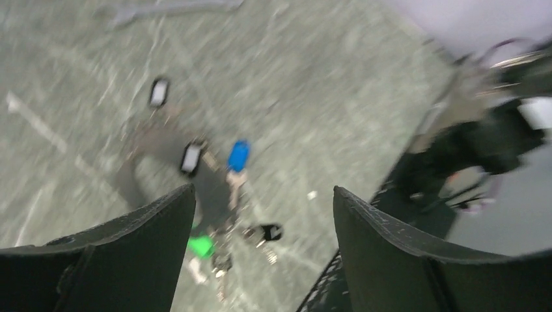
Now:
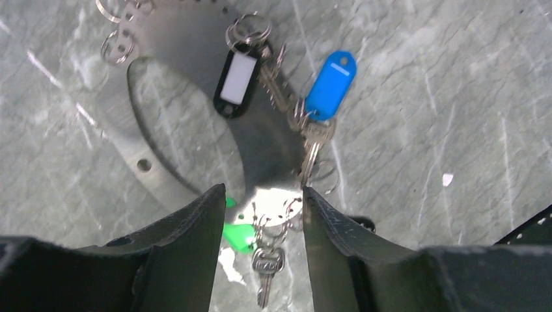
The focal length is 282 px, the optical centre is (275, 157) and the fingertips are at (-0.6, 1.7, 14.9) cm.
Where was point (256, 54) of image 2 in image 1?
[199, 144]
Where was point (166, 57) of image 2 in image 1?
[153, 152]
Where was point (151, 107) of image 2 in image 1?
[144, 178]
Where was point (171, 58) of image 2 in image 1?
[156, 153]
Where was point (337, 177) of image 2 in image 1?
[252, 202]
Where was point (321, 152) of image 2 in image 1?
[240, 190]
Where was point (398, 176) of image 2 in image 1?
[286, 197]
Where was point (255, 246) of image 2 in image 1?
[212, 252]
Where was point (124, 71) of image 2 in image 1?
[130, 162]
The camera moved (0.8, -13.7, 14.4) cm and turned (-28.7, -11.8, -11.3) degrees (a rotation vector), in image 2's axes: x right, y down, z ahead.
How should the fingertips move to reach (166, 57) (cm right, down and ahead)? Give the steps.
In image 1: (153, 152)
Lens distortion: small
With the camera's turn undone = (153, 152) rotated by (28.7, 11.8, 11.3) degrees = (222, -20)
Parallax in y = -20 - 57 = -77 px
Pixels from centre = -20 - 157 = -177 px
Depth = (focal length * move down - pixels from centre * move ahead) / parallax = (282 * (-13.7) - (-177) * 14.4) / (-77) = (-3863.4 - (-2548.8)) / (-77) = -1314.6 / (-77) = 17.1 cm
Right of the camera = (x - centre x) * depth / focal length = (166 - 275) * 17.1 / 282 = -6.6 cm
Down from the camera = (y - centre y) * depth / focal length = (57 - 157) * 17.1 / 282 = -6.1 cm
From the fingertips = (right, down, depth) - fingertips = (-6.6, -6.1, 17.1) - (-0.6, 1.7, 14.9) = (-6.0, -7.8, 2.2) cm
Between the fingers? no
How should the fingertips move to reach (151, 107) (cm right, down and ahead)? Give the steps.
In image 1: (144, 178)
Lens distortion: small
With the camera's turn undone = (144, 178) rotated by (28.7, 11.8, 11.3) degrees = (212, 11)
Parallax in y = 11 - 107 = -96 px
Pixels from centre = 11 - 157 = -146 px
Depth = (focal length * move down - pixels from centre * move ahead) / parallax = (282 * (-13.7) - (-146) * 14.4) / (-96) = (-3863.4 - (-2102.4)) / (-96) = -1761 / (-96) = 18.3 cm
Right of the camera = (x - centre x) * depth / focal length = (151 - 275) * 18.3 / 282 = -8.0 cm
Down from the camera = (y - centre y) * depth / focal length = (107 - 157) * 18.3 / 282 = -3.2 cm
From the fingertips = (right, down, depth) - fingertips = (-8.0, -3.2, 18.3) - (-0.6, 1.7, 14.9) = (-7.4, -4.9, 3.4) cm
Between the fingers? no
